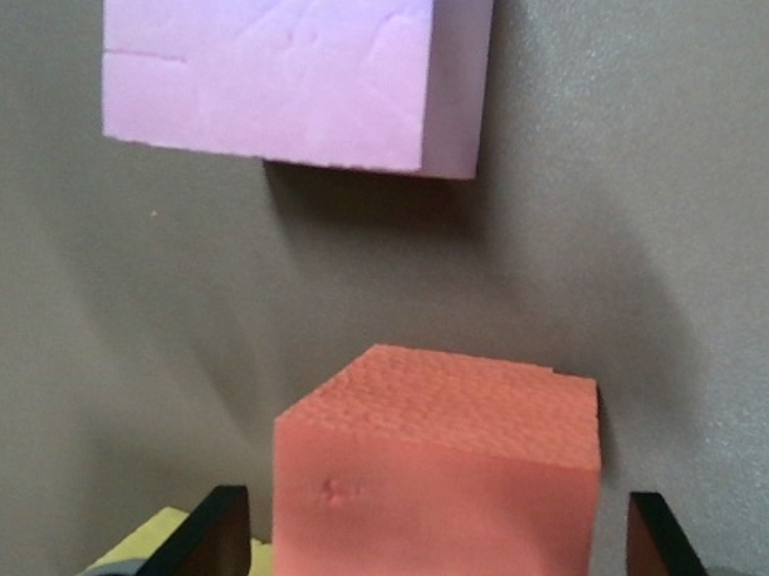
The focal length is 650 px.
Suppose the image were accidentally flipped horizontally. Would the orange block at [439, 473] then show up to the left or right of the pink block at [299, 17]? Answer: Left
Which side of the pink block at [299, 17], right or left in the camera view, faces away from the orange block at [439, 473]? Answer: Left
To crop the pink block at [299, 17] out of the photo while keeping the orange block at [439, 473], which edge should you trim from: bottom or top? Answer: Top
